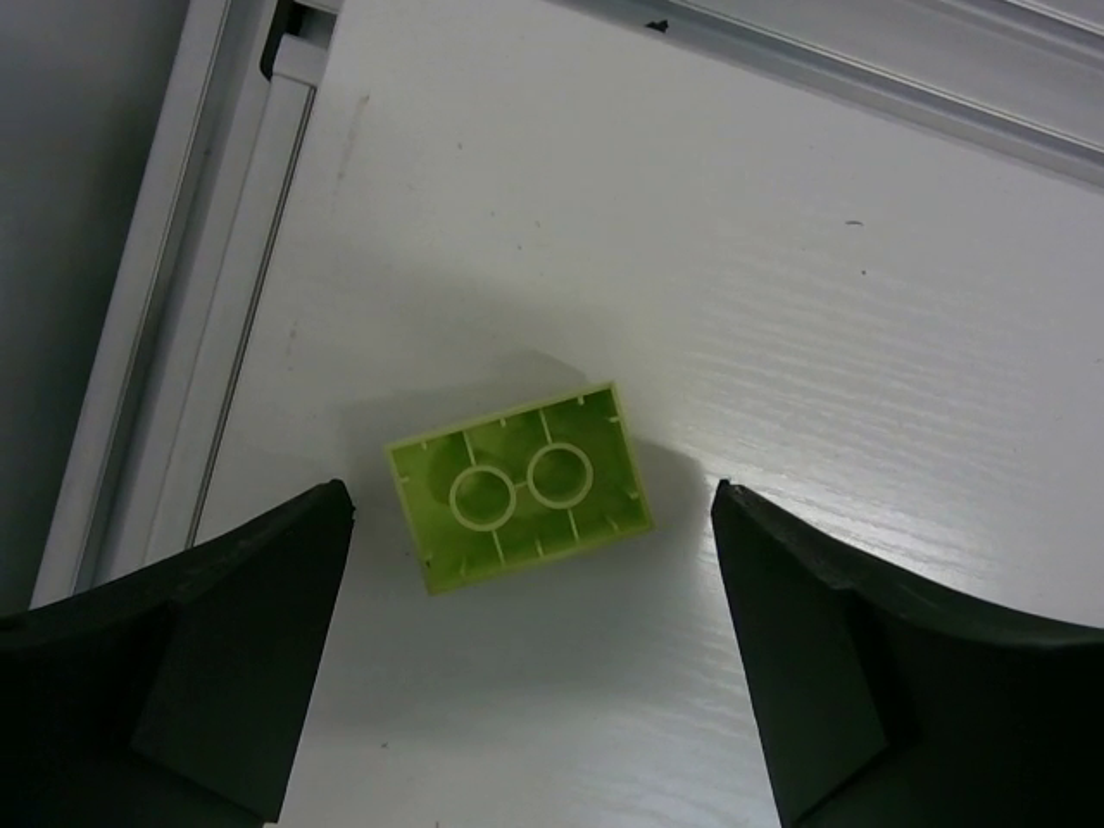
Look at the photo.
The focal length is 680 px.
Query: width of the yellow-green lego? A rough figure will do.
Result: about 3 centimetres
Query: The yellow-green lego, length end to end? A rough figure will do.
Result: about 5 centimetres
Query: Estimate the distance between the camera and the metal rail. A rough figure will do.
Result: about 15 centimetres
